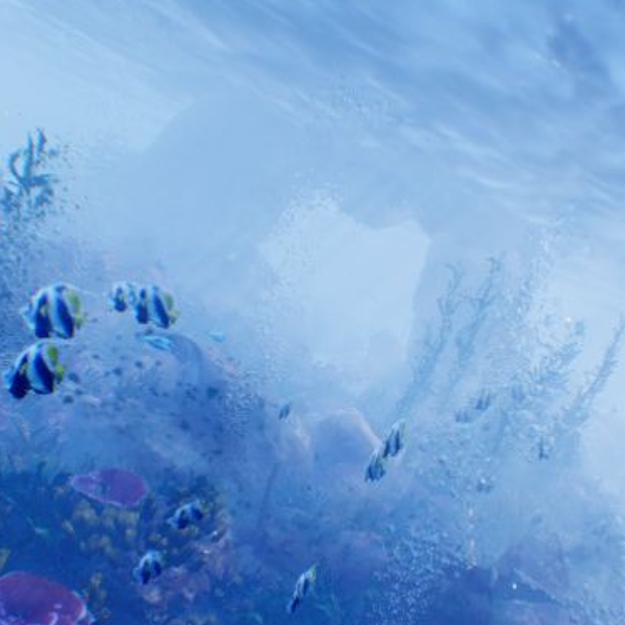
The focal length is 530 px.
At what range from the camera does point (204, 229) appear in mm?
34019

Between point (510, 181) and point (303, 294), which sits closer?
point (510, 181)

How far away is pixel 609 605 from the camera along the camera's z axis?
15.5 meters

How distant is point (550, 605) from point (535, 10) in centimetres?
1240

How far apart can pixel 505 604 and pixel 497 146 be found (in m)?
17.7

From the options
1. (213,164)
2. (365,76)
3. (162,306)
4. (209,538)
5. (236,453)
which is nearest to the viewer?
(162,306)

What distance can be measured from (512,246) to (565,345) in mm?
10298

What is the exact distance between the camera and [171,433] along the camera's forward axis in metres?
13.2

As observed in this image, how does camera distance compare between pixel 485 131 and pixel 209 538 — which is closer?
pixel 209 538

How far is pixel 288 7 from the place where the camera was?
17844mm

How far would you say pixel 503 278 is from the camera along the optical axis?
28332 mm

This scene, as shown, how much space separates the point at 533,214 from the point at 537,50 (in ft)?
54.7

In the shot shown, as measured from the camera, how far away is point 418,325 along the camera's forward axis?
31285mm

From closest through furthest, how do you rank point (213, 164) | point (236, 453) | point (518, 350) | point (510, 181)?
1. point (236, 453)
2. point (510, 181)
3. point (518, 350)
4. point (213, 164)

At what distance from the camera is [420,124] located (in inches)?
907

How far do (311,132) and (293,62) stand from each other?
836cm

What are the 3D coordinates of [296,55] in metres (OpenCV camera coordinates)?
(-0.53, -9.62, 21.61)

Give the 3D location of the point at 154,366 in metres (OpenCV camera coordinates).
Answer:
(-4.68, 1.69, 16.16)

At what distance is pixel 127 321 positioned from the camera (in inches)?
803

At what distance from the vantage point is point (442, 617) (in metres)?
8.97

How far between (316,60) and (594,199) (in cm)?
1272

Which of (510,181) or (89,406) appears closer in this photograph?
(89,406)

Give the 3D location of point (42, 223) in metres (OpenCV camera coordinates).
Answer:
(-14.81, -4.74, 31.15)
